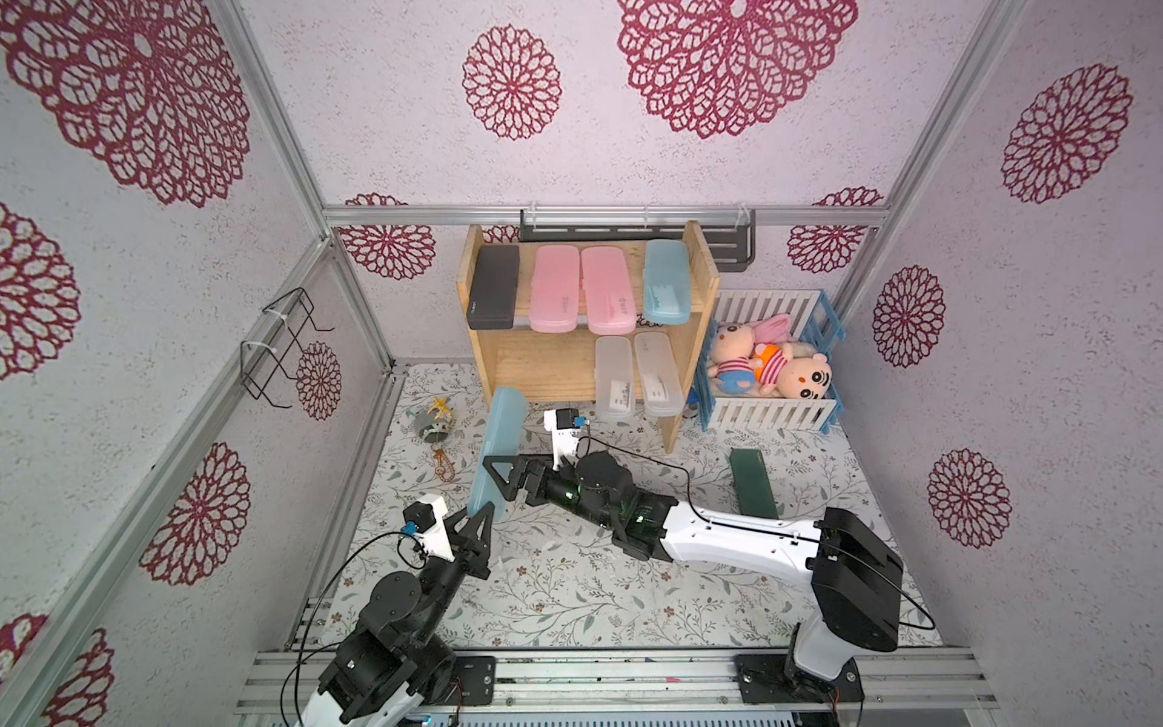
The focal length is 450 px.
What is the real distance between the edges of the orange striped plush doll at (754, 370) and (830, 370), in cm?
16.0
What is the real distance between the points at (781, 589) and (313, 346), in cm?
106.1
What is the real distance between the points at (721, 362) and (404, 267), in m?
0.79
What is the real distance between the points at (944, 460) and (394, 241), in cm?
120.8
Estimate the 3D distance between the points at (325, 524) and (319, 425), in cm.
21.8
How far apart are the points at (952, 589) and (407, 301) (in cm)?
130.2
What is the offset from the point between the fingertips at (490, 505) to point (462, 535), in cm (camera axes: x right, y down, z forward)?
-2.5, 2.6, -7.0
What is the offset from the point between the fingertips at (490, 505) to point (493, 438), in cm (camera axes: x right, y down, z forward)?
0.6, -10.5, -0.3
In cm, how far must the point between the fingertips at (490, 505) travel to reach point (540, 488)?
10.9
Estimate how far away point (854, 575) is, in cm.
43.9
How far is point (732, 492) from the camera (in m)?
0.99
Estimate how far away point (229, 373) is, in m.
0.70
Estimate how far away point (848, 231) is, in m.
1.01
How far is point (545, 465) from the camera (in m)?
0.63
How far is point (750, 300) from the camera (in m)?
1.12
